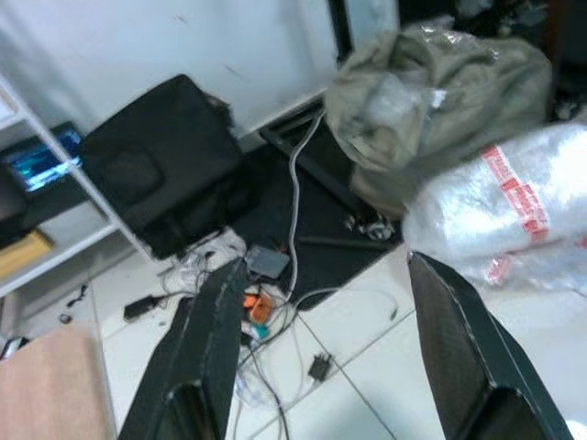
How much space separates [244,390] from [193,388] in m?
0.989

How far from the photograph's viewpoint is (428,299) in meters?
0.096

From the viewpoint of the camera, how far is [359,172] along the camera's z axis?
1.114 meters

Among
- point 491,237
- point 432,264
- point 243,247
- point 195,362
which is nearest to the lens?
point 195,362

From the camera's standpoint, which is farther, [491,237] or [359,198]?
[359,198]

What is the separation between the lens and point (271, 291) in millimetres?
1123

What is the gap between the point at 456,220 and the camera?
2.825 ft

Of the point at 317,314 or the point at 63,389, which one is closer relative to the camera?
the point at 63,389

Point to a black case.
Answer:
[160, 174]

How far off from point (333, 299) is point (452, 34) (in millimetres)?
844

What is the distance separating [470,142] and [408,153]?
19.4 centimetres

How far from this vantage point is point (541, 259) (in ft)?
2.964

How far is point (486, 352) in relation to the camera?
0.070m

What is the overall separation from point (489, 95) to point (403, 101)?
21.2 cm

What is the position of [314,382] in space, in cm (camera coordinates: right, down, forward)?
(4.1, 39.9, 91.0)

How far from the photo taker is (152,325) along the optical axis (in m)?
1.175

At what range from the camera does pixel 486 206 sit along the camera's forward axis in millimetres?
856

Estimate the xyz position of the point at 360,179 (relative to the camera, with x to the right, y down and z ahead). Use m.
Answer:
(0.189, -0.118, 1.115)
